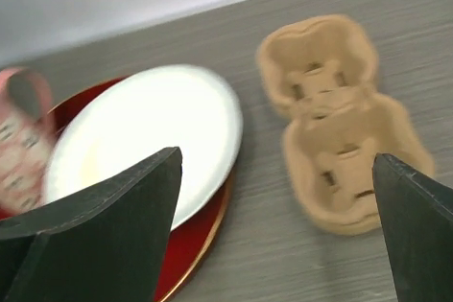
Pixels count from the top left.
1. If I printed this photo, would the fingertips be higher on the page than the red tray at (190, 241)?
Yes.
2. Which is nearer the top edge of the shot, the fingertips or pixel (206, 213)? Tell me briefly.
The fingertips are nearer the top of the shot than pixel (206, 213).
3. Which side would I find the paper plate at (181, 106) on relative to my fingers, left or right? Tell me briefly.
The paper plate at (181, 106)? left.
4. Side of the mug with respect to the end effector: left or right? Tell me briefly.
My answer: left.
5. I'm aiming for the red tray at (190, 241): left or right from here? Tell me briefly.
Confirmed: left.
